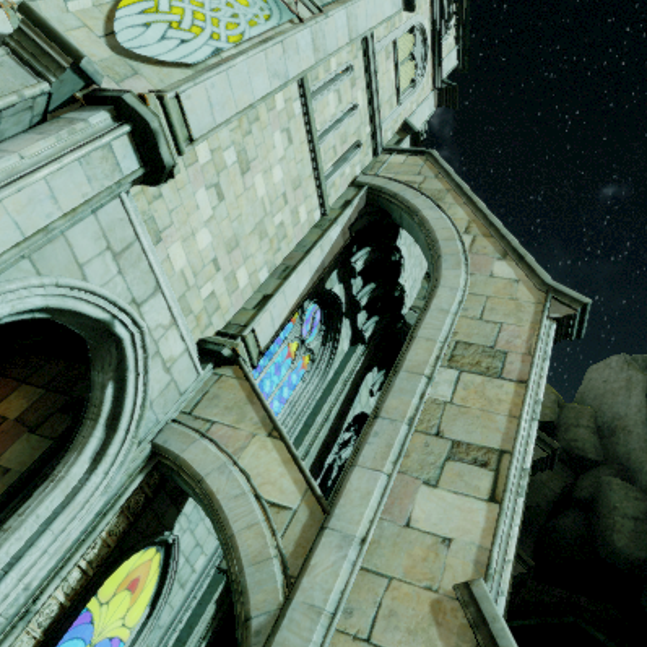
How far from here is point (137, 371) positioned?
7652mm

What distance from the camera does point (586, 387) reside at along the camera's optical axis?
20151mm

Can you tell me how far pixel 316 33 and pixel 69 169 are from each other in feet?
20.3

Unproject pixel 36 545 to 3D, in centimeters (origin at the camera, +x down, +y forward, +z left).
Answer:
(264, 675, 337)

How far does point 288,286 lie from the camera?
10741mm

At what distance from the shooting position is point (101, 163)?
628cm

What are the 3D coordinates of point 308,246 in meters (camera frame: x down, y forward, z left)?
(-1.73, 11.66, 0.29)

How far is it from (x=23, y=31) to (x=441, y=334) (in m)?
6.80

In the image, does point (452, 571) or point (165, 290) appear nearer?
point (452, 571)

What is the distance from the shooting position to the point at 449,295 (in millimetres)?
9443

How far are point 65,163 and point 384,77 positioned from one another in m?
11.1

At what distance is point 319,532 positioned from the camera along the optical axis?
6.49 m

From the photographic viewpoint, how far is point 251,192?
9931 millimetres

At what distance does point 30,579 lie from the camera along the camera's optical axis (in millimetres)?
6703

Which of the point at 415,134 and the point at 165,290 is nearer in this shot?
the point at 165,290

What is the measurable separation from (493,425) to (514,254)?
438cm

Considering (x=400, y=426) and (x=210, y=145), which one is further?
(x=210, y=145)

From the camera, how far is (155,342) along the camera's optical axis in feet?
25.8

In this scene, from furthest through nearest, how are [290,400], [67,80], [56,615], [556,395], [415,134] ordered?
1. [556,395]
2. [415,134]
3. [290,400]
4. [56,615]
5. [67,80]

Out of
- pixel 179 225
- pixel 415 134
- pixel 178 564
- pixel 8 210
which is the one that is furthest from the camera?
pixel 415 134

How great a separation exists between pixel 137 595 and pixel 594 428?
15475mm

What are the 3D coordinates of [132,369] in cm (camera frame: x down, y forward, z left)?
(63, 762, 260)

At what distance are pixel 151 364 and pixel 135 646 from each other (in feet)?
16.7
